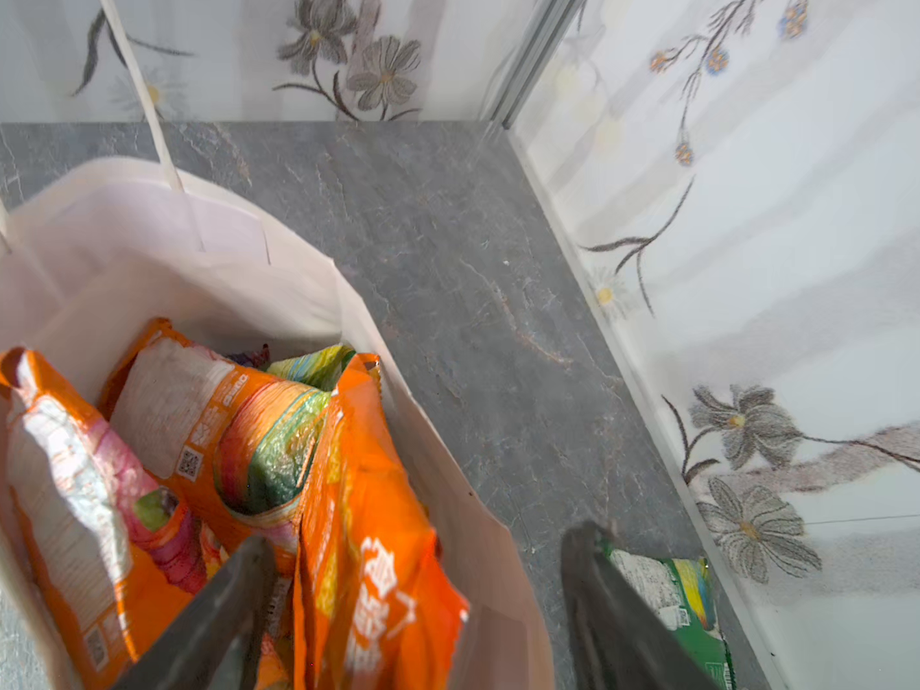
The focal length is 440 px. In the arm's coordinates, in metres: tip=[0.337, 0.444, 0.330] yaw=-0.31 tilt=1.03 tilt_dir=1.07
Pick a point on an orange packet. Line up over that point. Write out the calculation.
Orange packet: pixel (367, 542)
Spot straight below the gripper: (409, 559)
Offset right in the image ≈ -0.007 m
Offset up in the image ≈ 0.003 m
Image right, in the arm's axes = (cos(yaw), sin(yaw)) = (cos(-0.31), sin(-0.31)) = (0.952, -0.305)
Image up, in the arm's axes = (-sin(yaw), cos(yaw)) = (0.305, 0.952)
Move = offset right * image right + offset up * image up = -0.007 * (0.952, -0.305) + 0.003 * (0.305, 0.952) = (-0.006, 0.005) m
Goal = tip + move = (0.337, 0.444) + (-0.006, 0.005) = (0.331, 0.449) m
Length of the move = sqrt((-0.006)^2 + 0.005^2) = 0.008 m
Lined up before the move (within 0.02 m)? 0.008 < 0.02, so yes
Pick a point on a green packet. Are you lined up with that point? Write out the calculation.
Green packet: pixel (678, 602)
Spot straight below the gripper: (409, 559)
Offset right in the image ≈ 0.335 m
Offset up in the image ≈ -0.020 m
Image right, in the arm's axes = (cos(yaw), sin(yaw)) = (cos(-0.31), sin(-0.31)) = (0.952, -0.305)
Image up, in the arm's axes = (-sin(yaw), cos(yaw)) = (0.305, 0.952)
Move = offset right * image right + offset up * image up = 0.335 * (0.952, -0.305) + (-0.020) * (0.305, 0.952) = (0.313, -0.121) m
Goal = tip + move = (0.337, 0.444) + (0.313, -0.121) = (0.650, 0.323) m
Length of the move = sqrt(0.313^2 + (-0.121)^2) = 0.336 m
Lined up (within 0.02 m)? 0.336 >= 0.02, so no
